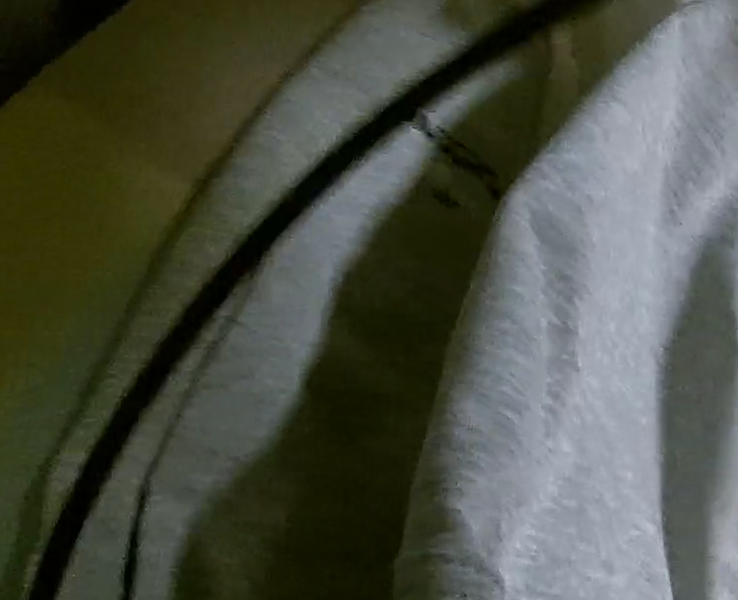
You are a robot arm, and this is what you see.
- Measure the spot at [210, 116] to the spot at [379, 167], straight line. (Unit: inches)
- Roughly 1.9 inches.
- distance camera the spot at [86, 554]
(Unit: inches)
- Roughly 5.3 inches.
- Seen from the camera, which is farther off, the spot at [8, 392] or the spot at [589, 175]?
- The spot at [589, 175].
- Depth of the spot at [379, 167] from the viewer? (Unit: inches)
- Roughly 8.0 inches.
